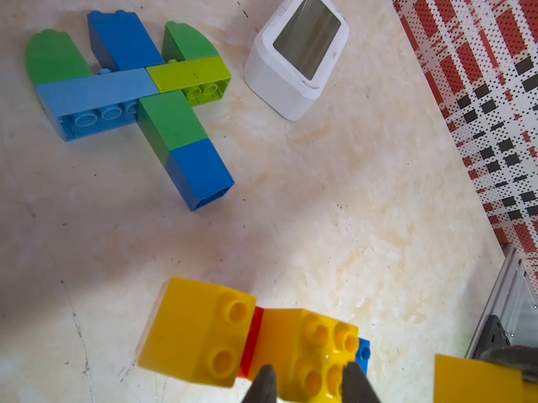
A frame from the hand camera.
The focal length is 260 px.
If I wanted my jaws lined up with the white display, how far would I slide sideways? left by 8 millimetres
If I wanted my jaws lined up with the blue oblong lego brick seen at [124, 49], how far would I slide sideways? left by 129 millimetres
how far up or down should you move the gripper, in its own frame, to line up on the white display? up by 128 millimetres
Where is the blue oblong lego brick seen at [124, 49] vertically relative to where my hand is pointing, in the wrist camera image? up by 111 millimetres
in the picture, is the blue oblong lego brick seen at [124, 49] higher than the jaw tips yes
